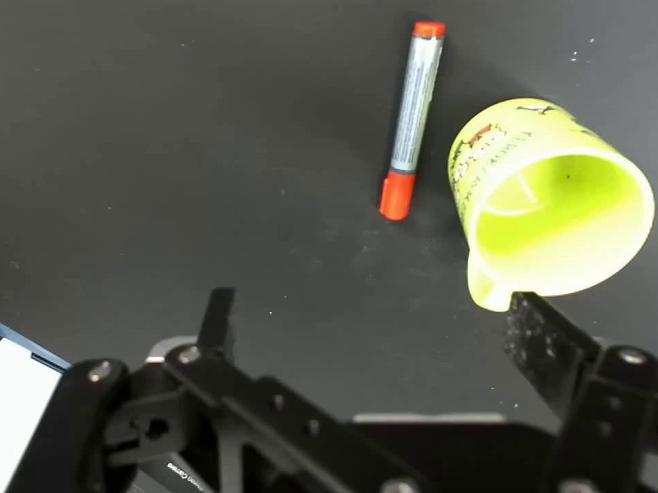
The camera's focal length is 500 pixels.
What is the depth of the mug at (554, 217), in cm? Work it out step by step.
True size ≈ 12.0 cm
Endpoints: (525, 99), (573, 292)
Apparent size = √((573 - 525)² + (292 - 99)²) = 199 px
Distance from the camera = focal length × true size / apparent size = 500 × 12.0 / 199 = 30.2 cm
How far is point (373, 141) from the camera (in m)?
0.346
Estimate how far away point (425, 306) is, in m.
0.410
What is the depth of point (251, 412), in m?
0.088
